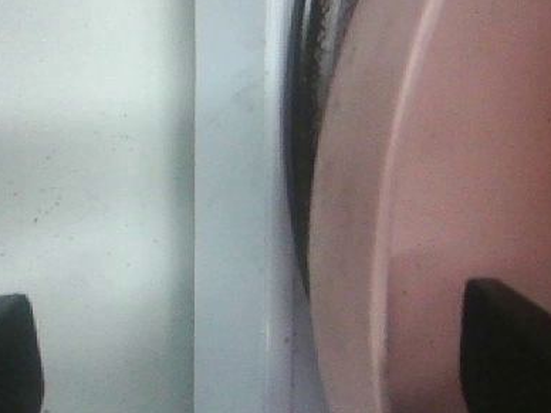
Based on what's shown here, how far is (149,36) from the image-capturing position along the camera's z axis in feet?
0.544

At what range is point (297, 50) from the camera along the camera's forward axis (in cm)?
13.6

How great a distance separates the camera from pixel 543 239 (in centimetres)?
18.6

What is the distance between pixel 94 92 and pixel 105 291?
0.047 metres

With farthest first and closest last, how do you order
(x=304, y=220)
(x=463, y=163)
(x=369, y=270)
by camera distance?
(x=463, y=163) → (x=304, y=220) → (x=369, y=270)

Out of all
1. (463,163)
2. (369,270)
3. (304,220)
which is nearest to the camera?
(369,270)

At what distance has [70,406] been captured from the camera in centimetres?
16.8

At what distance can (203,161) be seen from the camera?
15.7cm

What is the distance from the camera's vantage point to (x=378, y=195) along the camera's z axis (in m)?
0.107

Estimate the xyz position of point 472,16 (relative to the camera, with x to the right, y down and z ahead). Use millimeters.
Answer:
(43, -41, 154)

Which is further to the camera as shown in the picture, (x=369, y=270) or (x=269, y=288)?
(x=269, y=288)

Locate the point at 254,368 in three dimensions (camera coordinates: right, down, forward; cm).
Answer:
(-0.4, 3.4, 15.3)

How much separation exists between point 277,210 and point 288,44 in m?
0.033

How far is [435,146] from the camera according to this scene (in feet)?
0.516

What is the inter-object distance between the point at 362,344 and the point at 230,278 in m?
0.047

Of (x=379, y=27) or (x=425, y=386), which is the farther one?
(x=425, y=386)

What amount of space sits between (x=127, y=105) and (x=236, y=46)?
0.120ft

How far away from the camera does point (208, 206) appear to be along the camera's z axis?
6.23 inches

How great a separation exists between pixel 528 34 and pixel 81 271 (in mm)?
117

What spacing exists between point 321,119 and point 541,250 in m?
0.083

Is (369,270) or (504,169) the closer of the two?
(369,270)

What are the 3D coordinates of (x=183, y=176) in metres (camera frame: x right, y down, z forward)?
(-0.023, -0.007, 0.176)

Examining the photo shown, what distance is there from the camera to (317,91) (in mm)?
136
